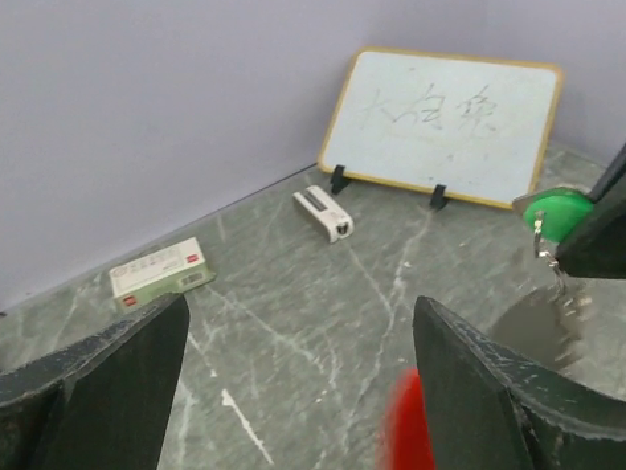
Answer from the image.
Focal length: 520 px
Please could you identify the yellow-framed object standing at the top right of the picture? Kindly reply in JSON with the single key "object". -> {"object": "whiteboard"}
Which is the closer of the two, pixel <375, 174> or pixel <199, 428>? -> pixel <199, 428>
Measure how much further back pixel <582, 154> is relative to pixel <257, 438>. I need it in m. -> 0.299 m
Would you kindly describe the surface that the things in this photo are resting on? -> They are resting on a grey, marble-patterned surface with pale veins.
Tell me how far it is between pixel <582, 154> and the whiteboard @ <447, 125>. I need it in m. -> 0.233 m
how far behind pixel <502, 437>, depth-wise, is pixel <335, 147> in m? -> 0.683 m
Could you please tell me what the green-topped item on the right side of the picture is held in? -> A black gripper
